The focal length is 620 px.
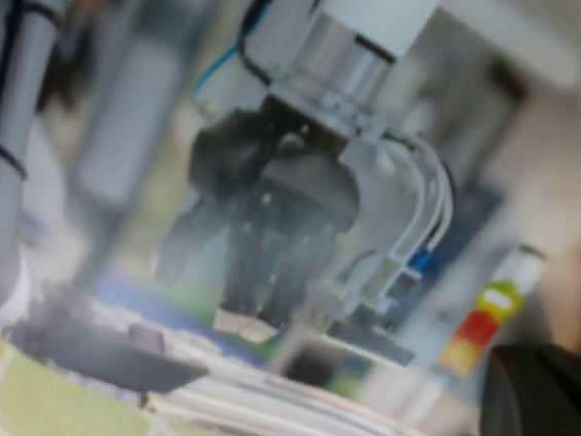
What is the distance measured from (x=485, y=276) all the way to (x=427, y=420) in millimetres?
33

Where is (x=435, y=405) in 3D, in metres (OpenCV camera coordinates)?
(0.029, 0.037, 0.123)

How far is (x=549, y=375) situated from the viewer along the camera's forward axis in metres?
0.10

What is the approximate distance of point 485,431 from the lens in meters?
0.12

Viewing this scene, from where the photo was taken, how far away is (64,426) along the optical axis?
173mm

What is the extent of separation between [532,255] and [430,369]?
0.096 feet

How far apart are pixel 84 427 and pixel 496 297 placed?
0.12 metres

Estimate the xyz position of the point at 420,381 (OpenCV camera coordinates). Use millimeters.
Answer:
(26, 32, 122)

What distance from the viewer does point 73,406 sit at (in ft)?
0.56

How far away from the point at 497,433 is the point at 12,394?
13.6cm

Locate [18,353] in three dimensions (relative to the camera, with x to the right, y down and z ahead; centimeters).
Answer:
(-7.7, 3.8, 17.6)

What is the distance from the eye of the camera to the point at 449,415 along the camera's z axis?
0.404 ft

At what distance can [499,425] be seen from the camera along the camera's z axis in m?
0.11

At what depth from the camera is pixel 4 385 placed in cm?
17.9

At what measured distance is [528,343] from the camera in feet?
0.38

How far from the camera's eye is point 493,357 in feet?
0.37
